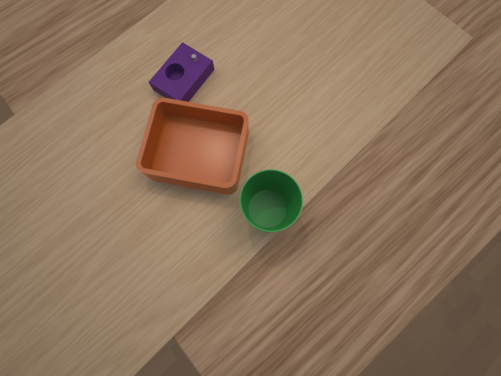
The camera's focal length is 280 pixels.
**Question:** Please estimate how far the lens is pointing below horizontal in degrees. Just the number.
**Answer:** 77

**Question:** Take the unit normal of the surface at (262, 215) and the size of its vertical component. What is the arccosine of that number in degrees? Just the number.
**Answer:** 0

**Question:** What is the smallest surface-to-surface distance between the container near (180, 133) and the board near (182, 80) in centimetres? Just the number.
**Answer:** 0.7

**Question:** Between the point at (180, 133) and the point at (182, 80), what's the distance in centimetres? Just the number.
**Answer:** 6.2

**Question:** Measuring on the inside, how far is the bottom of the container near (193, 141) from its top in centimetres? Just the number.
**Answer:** 2.9

